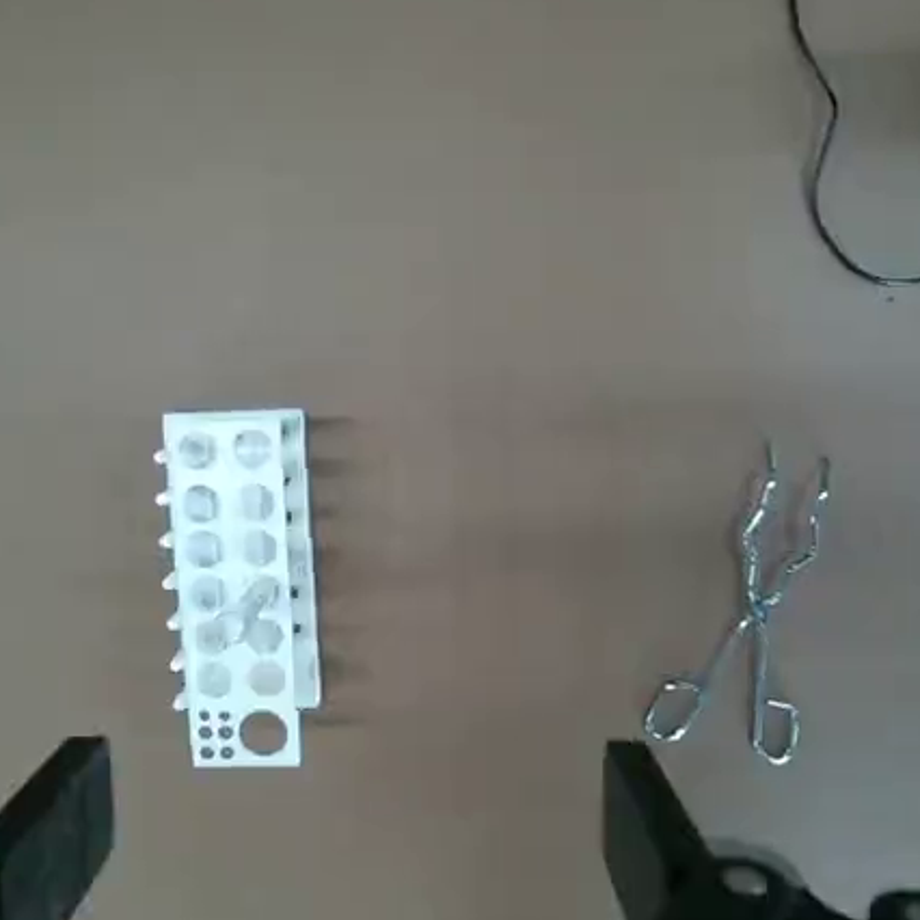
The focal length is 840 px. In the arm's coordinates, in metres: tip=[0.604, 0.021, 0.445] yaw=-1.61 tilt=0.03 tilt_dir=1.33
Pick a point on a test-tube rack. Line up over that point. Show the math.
Test-tube rack: at (240, 586)
Where the gripper would land: (422, 475)
Offset right in the picture ≈ -0.111 m
Offset up in the picture ≈ -0.058 m
Picture right, in the arm's axes = (cos(yaw), sin(yaw)) = (cos(-1.61), sin(-1.61)) = (-0.039, -0.999)
Picture up, in the arm's axes = (-sin(yaw), cos(yaw)) = (0.999, -0.039)
Move = offset right · picture right + offset up · picture up = -0.111 · (-0.039, -0.999) + (-0.058) · (0.999, -0.039) = (-0.054, 0.113) m
New position = tip + move = (0.604, 0.021) + (-0.054, 0.113) = (0.550, 0.134) m
Distance to move = √((-0.054)² + 0.113²) = 0.125 m
Lined up before moving (within 0.02 m)? 0.125 ≥ 0.02, so no
